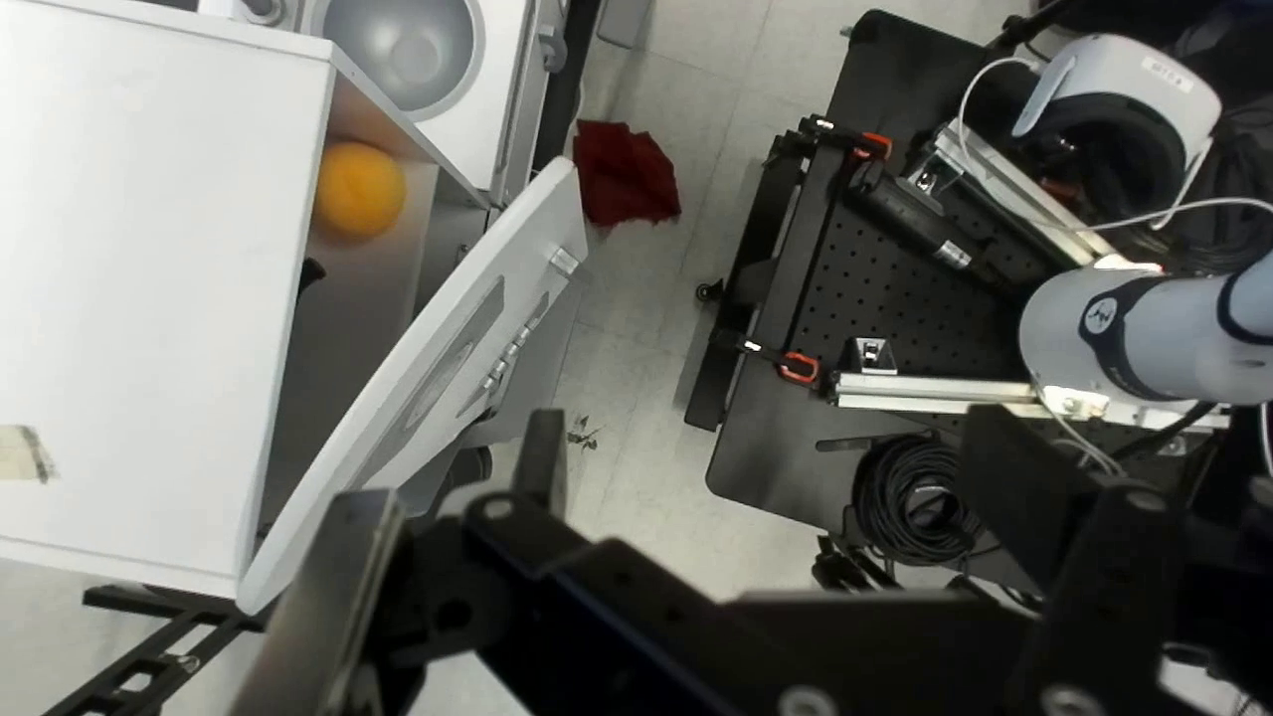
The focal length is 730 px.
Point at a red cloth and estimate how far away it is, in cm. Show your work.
Position in the image: (621, 160)
Endpoints: (616, 123), (634, 219)
Size in pixels = sqrt((634 - 616)^2 + (219 - 123)^2) = 98 px
Real size ≈ 20.7 cm
Depth = focal length * real size / size in pixels = 730 * 20.7 / 98 = 154.2 cm
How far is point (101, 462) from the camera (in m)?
0.328
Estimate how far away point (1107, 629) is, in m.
0.081
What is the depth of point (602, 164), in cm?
159.3
